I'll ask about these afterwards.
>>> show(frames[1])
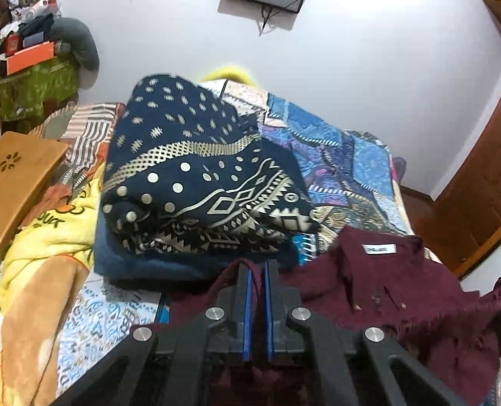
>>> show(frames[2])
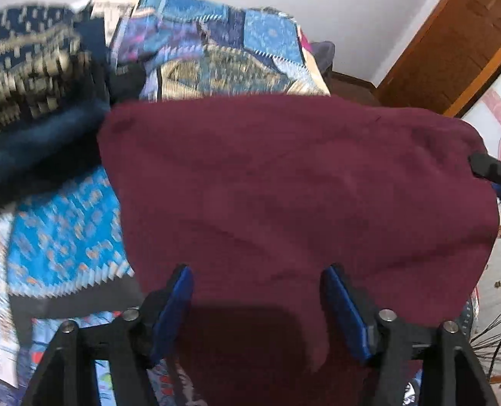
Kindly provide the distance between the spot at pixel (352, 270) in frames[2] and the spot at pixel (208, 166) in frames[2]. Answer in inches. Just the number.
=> 4.9
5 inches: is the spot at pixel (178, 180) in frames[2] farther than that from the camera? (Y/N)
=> Y
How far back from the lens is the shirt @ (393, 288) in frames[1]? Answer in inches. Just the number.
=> 11.6
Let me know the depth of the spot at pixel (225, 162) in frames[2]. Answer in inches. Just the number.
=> 6.7
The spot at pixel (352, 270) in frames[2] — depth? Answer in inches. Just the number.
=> 5.5
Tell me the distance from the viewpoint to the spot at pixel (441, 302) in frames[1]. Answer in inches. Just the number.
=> 10.6
